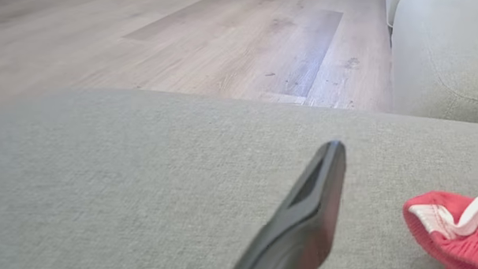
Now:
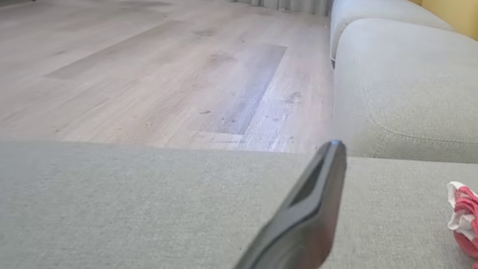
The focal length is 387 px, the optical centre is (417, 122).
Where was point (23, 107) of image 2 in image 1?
[107, 65]
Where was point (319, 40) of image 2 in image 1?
[374, 7]
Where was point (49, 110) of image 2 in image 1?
[130, 68]
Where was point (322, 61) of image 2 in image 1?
[378, 27]
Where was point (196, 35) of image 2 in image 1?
[257, 1]
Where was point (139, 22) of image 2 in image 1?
out of view
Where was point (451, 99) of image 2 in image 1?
out of view
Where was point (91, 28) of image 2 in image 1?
out of view
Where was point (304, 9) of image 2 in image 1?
out of view
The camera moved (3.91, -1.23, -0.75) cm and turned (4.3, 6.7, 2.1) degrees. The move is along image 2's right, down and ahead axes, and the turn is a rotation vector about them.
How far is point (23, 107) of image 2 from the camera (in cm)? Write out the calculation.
In image 1: (107, 65)
Lens distortion: too large to triangulate
Depth by eye ≈ 106.6 cm
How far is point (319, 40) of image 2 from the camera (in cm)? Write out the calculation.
In image 1: (374, 7)
Lens distortion: small
Without the rotation = (374, 7) rotated by (-4.3, -6.7, -2.1) degrees = (325, 38)
Parallax in x = 325 − 319 = 6 px, too small to triangulate
Depth by eye ≈ 251.6 cm
